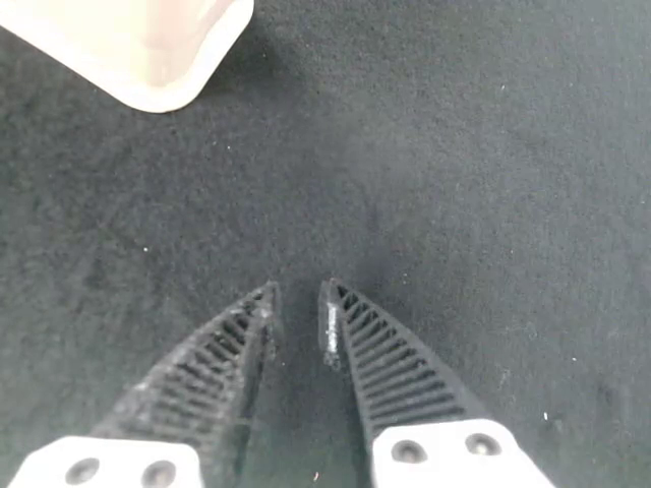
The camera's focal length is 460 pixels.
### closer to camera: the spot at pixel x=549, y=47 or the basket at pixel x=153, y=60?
the basket at pixel x=153, y=60

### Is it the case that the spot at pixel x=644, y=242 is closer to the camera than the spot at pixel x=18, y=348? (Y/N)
N

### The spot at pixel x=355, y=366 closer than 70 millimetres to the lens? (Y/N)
N

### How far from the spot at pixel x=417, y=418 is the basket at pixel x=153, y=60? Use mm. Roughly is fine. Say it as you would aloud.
one hundred forty-six millimetres

